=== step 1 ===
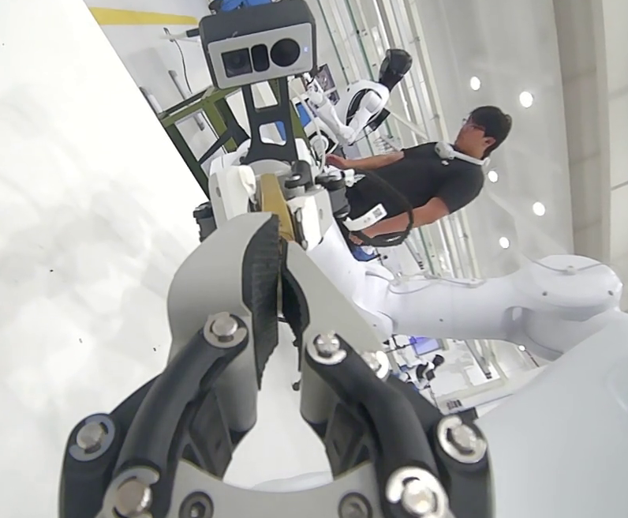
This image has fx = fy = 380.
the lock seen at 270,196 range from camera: 15.0 cm
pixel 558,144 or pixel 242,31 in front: pixel 242,31
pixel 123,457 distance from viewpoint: 6.4 cm
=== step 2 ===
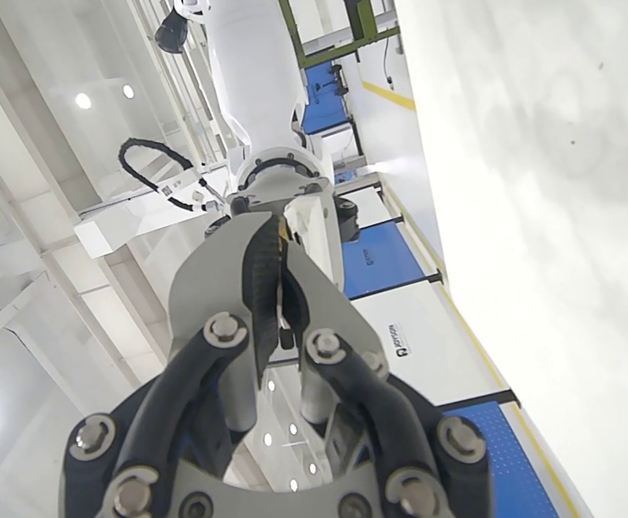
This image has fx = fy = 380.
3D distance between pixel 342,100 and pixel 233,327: 649.7 cm
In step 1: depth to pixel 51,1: 40.9 cm
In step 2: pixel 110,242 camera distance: 357.9 cm
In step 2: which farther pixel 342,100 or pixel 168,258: pixel 342,100
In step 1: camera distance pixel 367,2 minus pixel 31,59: 468.9 cm
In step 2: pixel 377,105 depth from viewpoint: 423.3 cm
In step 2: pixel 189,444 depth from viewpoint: 7.4 cm
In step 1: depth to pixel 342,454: 8.7 cm
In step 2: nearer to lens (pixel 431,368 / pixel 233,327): pixel 233,327
